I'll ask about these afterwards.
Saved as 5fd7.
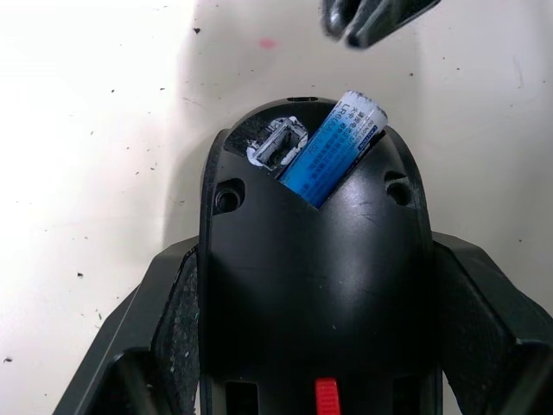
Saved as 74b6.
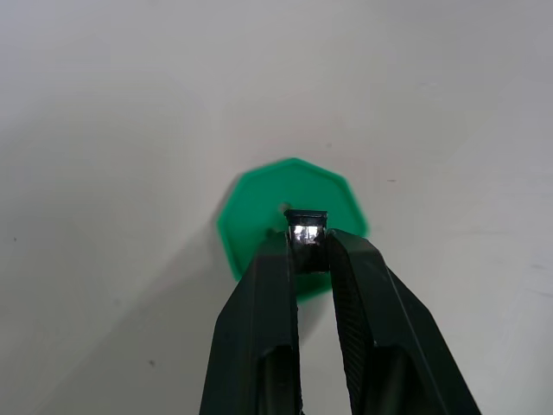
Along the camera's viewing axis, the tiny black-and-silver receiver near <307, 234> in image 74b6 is 0.101 meters out.
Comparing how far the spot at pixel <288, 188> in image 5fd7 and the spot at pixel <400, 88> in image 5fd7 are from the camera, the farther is the spot at pixel <400, 88> in image 5fd7.
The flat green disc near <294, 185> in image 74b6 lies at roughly 0.116 meters from the camera.
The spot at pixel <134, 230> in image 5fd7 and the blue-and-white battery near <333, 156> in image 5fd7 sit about 0.066 meters from each other.
